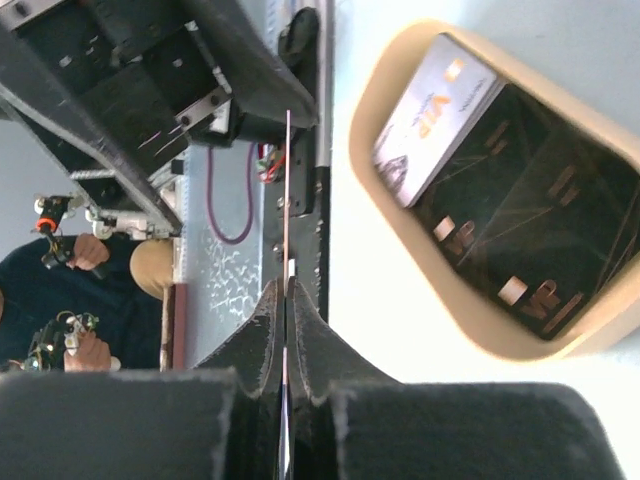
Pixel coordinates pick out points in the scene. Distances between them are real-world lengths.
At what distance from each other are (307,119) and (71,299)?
1164 mm

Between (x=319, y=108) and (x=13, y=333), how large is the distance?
1.07 m

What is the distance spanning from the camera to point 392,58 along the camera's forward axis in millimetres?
262

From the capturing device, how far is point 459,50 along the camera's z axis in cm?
23.2

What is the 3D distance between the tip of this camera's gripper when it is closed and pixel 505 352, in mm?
106

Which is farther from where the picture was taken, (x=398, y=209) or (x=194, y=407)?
(x=398, y=209)

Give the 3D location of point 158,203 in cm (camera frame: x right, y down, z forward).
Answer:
(-6.5, -1.5, 17.0)

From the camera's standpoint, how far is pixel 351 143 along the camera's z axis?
291 millimetres

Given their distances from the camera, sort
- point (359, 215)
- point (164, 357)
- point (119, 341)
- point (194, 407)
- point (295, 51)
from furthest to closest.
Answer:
point (119, 341), point (164, 357), point (295, 51), point (359, 215), point (194, 407)

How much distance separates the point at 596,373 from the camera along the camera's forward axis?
197 mm

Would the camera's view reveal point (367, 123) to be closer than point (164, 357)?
Yes

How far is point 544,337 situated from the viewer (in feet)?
0.68

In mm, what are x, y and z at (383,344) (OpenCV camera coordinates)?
(46, 76, 318)

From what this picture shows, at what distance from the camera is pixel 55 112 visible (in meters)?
0.16

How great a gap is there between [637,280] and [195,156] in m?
0.69

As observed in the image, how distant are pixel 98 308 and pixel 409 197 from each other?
43.75 inches

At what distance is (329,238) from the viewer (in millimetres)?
384

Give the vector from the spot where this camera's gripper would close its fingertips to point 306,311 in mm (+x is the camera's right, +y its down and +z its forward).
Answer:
(8, 2, -37)

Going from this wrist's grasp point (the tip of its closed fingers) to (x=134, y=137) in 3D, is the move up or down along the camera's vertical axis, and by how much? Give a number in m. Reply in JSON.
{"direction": "up", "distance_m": 0.069}

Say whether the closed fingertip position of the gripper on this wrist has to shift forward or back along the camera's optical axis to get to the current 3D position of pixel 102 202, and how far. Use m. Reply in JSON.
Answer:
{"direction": "forward", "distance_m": 0.059}

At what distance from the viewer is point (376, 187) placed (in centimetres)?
27.8

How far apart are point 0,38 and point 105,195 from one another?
77 millimetres

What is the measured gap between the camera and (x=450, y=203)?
23.9 centimetres

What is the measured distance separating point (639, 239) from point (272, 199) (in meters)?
0.35

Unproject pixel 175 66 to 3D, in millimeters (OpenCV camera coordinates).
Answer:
(-74, -89, 216)

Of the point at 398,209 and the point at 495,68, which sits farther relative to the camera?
the point at 398,209

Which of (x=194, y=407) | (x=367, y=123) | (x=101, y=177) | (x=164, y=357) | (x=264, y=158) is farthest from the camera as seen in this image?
(x=164, y=357)
